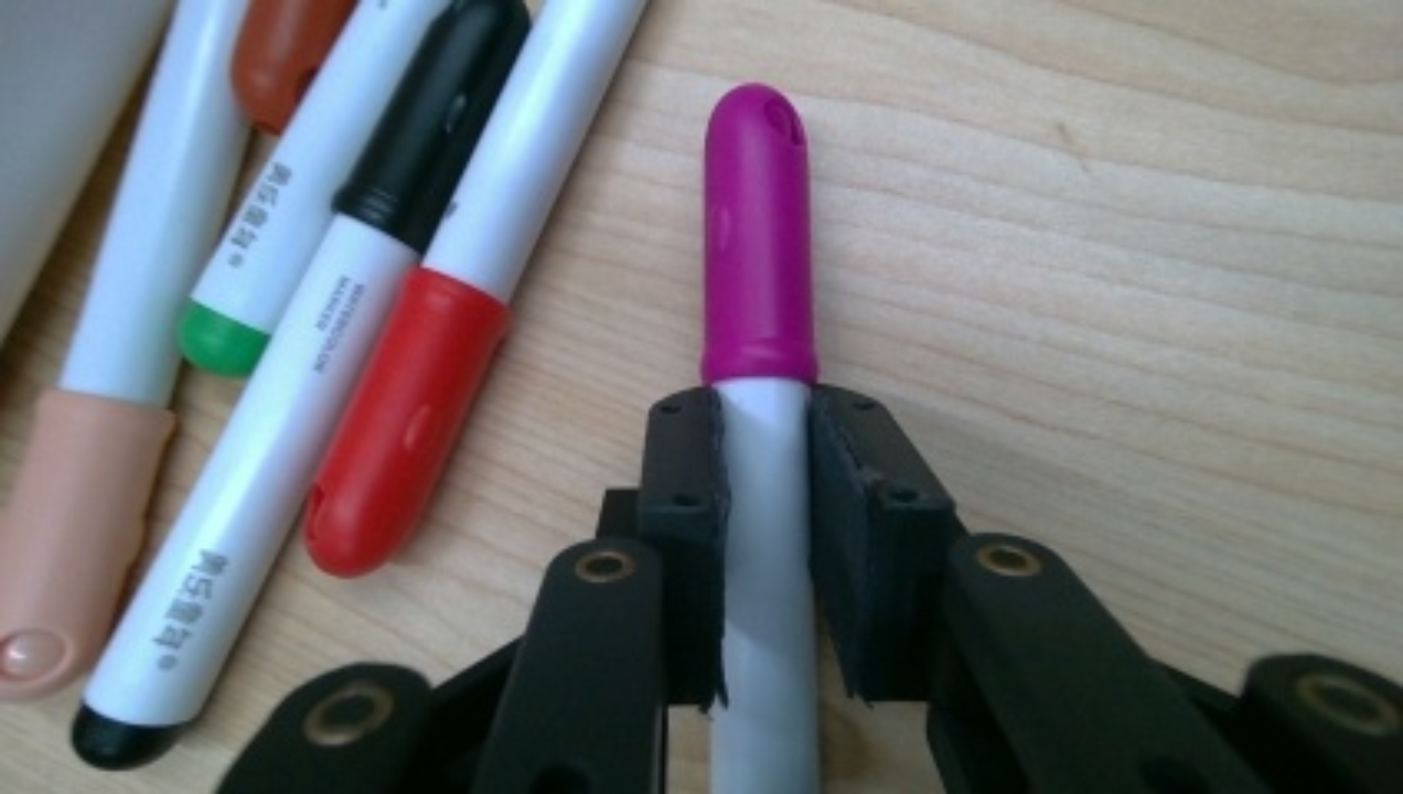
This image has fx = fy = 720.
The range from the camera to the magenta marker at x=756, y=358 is 3.4 inches.
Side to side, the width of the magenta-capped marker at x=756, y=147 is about 0.5 inches.
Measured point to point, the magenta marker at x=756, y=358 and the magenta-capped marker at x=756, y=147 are 1.1 inches apart.
